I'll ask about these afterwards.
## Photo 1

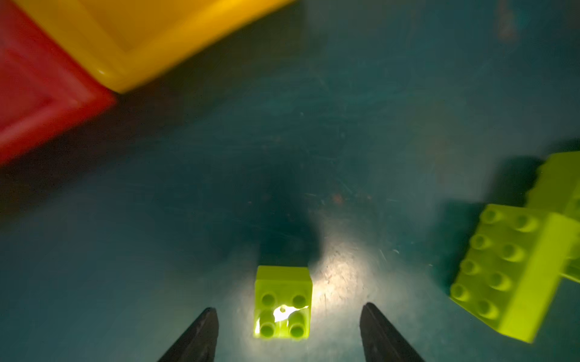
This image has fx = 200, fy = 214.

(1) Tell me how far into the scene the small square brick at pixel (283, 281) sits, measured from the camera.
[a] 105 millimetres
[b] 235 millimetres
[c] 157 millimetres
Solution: [a] 105 millimetres
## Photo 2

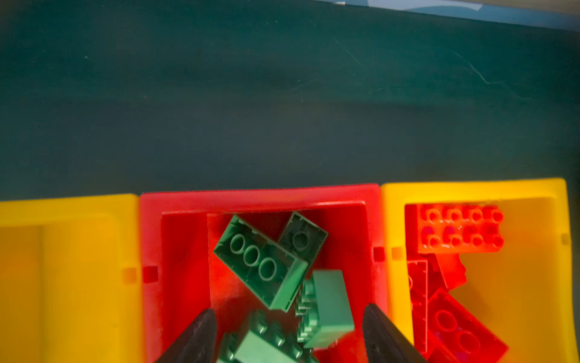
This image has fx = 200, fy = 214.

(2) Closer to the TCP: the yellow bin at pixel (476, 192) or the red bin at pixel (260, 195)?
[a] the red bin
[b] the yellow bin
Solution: [a] the red bin
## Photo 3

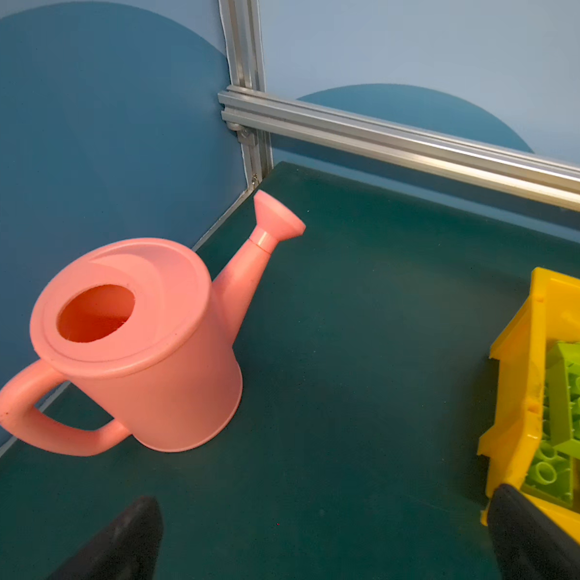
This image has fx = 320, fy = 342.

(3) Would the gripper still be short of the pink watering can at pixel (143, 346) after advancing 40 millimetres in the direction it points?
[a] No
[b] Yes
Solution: [b] Yes
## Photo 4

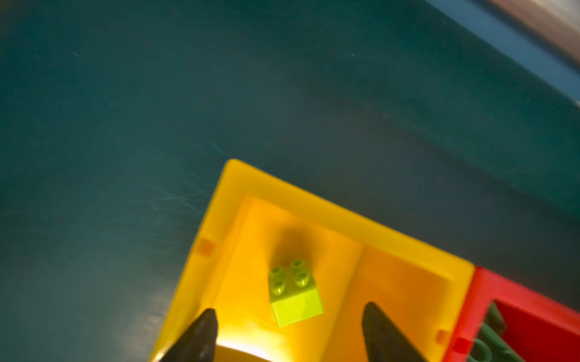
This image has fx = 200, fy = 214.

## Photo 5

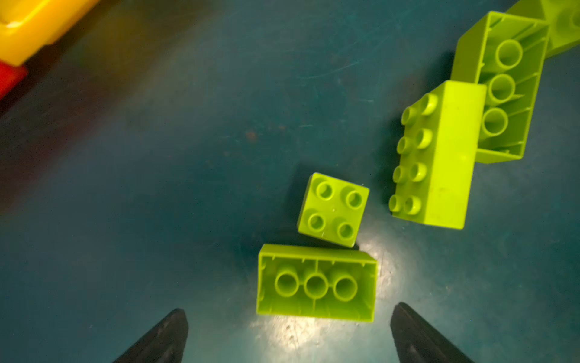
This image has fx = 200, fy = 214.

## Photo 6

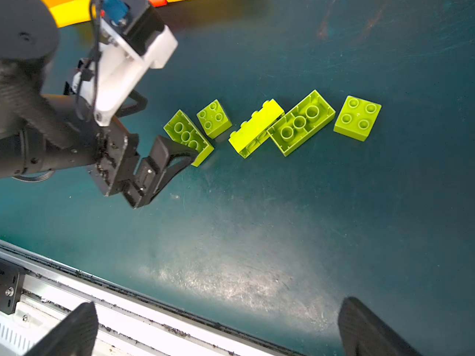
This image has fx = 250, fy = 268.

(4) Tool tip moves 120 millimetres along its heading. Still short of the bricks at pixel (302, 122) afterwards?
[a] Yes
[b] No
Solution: [a] Yes
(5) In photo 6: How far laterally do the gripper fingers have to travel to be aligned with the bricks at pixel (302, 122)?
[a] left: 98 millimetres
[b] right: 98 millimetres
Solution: [b] right: 98 millimetres
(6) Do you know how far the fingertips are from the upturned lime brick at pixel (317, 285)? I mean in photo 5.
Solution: 25 millimetres
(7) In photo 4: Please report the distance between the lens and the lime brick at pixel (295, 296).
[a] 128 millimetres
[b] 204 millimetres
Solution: [a] 128 millimetres
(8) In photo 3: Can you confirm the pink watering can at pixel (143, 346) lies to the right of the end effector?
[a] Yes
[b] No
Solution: [b] No
